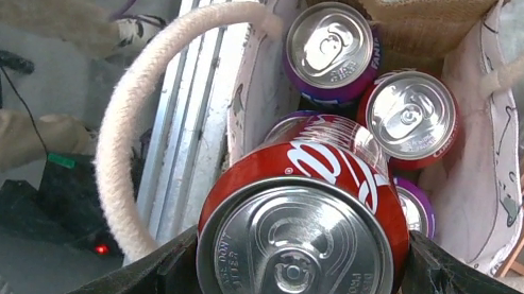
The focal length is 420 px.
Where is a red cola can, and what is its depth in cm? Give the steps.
Location: (407, 109)
Endpoints: (382, 76), (442, 156)
Size in pixels = sqrt((442 - 382)^2 + (156 - 76)^2) = 100 px
Real size: about 6.2 cm
Depth = focal length * real size / size in pixels = 420 * 6.2 / 100 = 26.0 cm
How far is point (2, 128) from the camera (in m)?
0.810
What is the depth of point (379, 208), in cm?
12.0
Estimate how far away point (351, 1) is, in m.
0.248
